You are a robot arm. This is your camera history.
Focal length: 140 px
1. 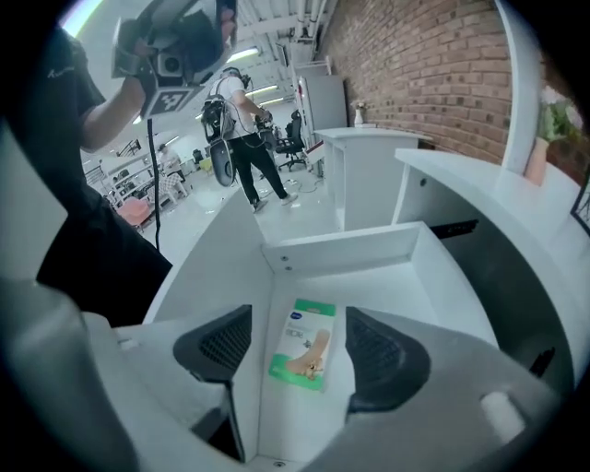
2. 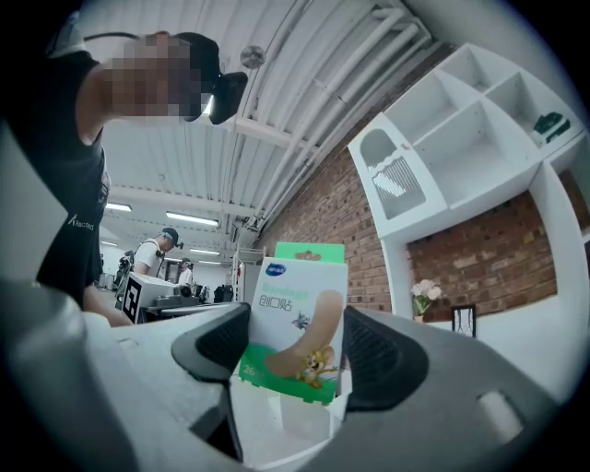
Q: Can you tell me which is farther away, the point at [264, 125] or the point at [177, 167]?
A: The point at [177, 167]
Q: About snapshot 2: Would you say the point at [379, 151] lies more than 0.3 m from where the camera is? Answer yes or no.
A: Yes
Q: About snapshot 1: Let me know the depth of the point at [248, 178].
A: 1.46 m
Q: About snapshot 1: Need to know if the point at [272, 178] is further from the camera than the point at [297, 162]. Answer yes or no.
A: No
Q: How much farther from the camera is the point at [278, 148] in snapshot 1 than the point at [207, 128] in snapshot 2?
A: 1.26 m
